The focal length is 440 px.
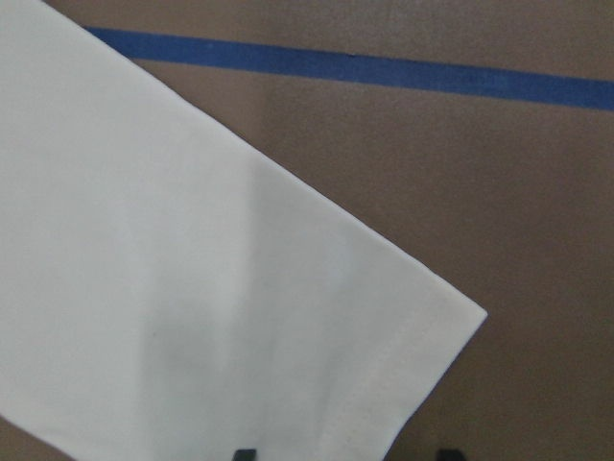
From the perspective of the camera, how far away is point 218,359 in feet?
0.497

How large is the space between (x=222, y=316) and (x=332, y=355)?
4.0cm

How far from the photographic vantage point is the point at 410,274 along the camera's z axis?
150 mm

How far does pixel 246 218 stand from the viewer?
15.4cm

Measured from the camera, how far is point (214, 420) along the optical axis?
15.0cm

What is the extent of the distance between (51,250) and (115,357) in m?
0.045

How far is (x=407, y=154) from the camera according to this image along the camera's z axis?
153 mm

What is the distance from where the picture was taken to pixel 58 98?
16.2 centimetres

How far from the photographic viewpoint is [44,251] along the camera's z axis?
0.518 ft

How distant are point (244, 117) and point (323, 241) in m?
0.052

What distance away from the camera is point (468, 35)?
154mm

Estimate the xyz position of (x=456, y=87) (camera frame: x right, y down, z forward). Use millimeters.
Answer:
(51, -49, 153)

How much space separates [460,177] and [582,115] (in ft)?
0.151

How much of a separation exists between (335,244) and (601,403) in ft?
0.329

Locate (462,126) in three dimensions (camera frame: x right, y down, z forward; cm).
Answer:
(5.3, -3.5, 15.2)

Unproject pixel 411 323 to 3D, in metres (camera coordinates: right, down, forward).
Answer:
(0.034, 0.031, 0.148)

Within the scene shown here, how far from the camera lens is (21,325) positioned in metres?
0.156

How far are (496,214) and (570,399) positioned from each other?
64 millimetres
